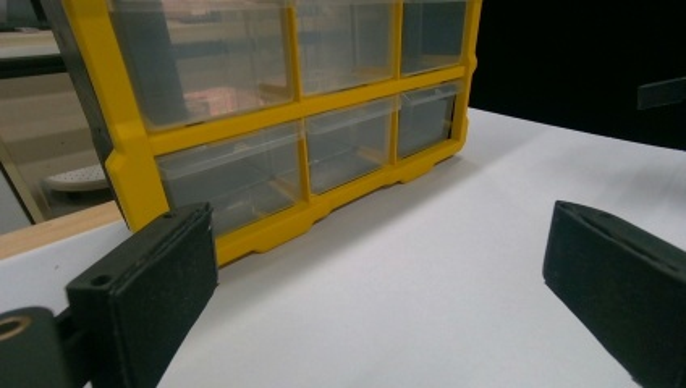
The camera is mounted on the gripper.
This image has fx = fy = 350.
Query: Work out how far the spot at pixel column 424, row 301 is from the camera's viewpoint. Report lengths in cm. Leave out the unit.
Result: 25.9
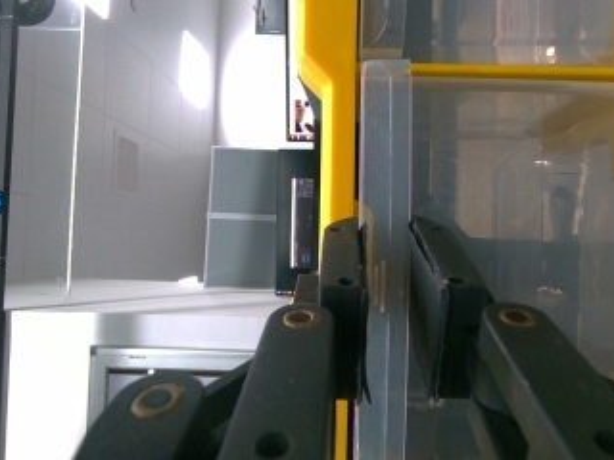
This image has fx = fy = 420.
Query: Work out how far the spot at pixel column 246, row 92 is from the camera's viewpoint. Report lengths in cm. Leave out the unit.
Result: 405.6
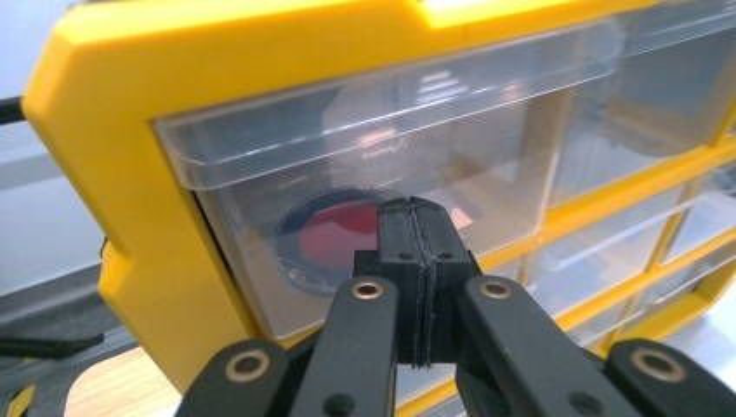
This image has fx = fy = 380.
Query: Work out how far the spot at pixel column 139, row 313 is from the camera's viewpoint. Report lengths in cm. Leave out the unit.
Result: 8.7
